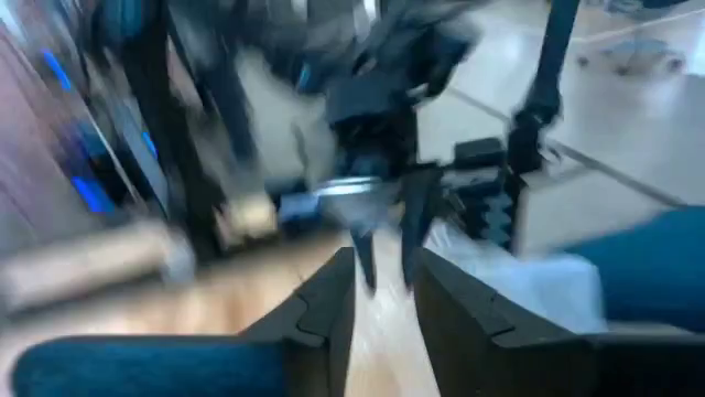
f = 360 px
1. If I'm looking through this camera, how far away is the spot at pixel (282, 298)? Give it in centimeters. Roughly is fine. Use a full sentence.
Looking through the camera, the spot at pixel (282, 298) is about 54 centimetres away.
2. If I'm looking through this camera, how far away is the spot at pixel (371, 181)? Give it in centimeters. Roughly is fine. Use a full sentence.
Looking through the camera, the spot at pixel (371, 181) is about 26 centimetres away.
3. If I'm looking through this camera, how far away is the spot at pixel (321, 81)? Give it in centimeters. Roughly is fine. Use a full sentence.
Looking through the camera, the spot at pixel (321, 81) is about 31 centimetres away.
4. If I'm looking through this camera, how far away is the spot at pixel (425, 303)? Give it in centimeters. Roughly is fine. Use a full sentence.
Looking through the camera, the spot at pixel (425, 303) is about 9 centimetres away.
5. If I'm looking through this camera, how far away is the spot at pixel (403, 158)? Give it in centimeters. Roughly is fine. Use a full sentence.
Looking through the camera, the spot at pixel (403, 158) is about 26 centimetres away.
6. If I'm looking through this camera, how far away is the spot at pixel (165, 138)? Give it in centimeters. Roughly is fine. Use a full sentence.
Looking through the camera, the spot at pixel (165, 138) is about 48 centimetres away.
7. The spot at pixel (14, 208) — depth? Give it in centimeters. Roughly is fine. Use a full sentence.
From the viewpoint of this photo, the spot at pixel (14, 208) is 221 centimetres away.
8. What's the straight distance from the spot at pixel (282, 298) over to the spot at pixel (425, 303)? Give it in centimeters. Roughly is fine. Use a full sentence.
The real-world distance between the spot at pixel (282, 298) and the spot at pixel (425, 303) is approximately 49 centimetres.
